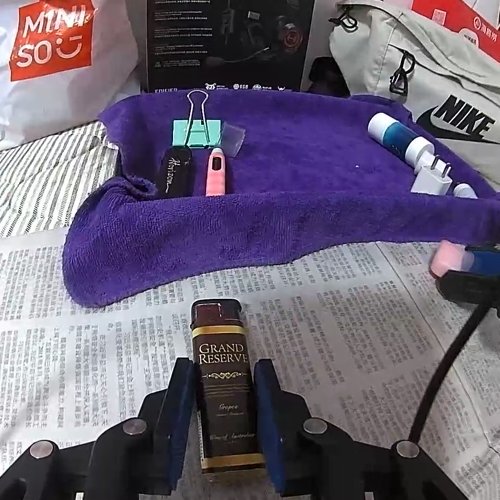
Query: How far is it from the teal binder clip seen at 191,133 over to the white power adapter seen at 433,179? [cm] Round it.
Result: 21 centimetres
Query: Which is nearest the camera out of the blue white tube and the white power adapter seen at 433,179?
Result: the white power adapter
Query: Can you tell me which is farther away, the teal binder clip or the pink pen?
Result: the teal binder clip
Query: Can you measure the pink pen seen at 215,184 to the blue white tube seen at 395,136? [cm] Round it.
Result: 22 centimetres
